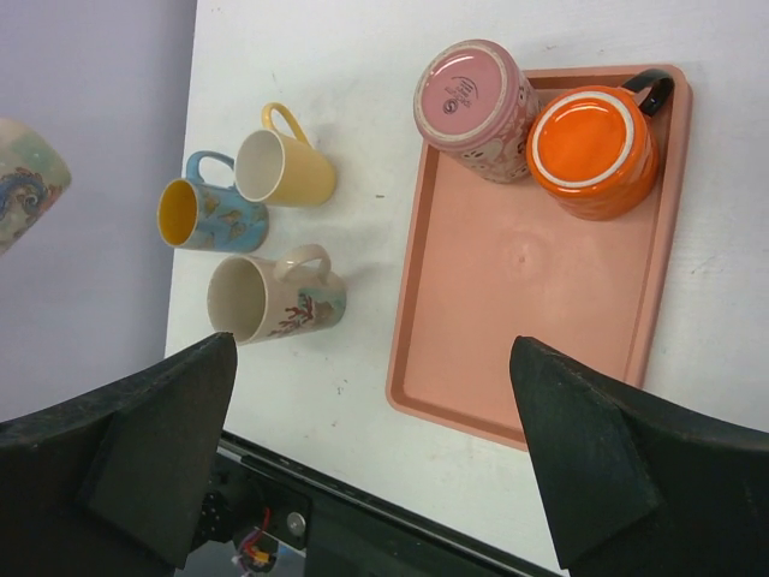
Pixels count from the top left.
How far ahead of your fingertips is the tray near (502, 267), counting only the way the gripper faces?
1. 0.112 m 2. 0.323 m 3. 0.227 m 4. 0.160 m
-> 3
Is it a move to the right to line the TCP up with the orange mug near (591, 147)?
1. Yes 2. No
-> 1
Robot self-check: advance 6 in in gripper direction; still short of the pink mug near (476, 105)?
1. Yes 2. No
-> 1
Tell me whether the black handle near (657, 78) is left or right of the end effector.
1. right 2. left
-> 1
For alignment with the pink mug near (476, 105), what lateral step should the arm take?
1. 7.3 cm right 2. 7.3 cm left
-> 1
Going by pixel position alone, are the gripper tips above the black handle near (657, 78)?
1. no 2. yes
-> 1
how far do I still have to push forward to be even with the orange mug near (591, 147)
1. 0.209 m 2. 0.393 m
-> 1
